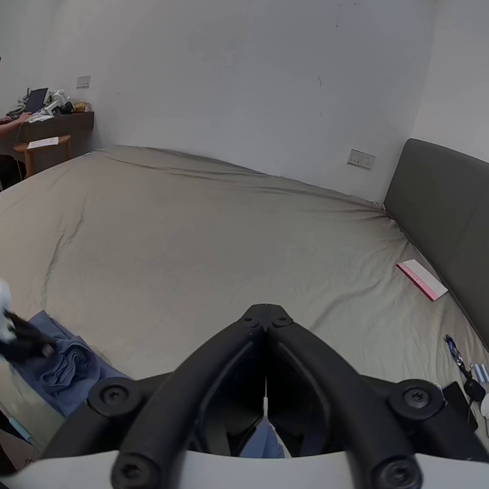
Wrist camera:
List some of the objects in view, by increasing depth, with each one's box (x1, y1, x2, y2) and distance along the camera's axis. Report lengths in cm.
1. pink and white box: [397, 259, 448, 301], 66.0 cm
2. white wall socket: [347, 149, 375, 170], 130.6 cm

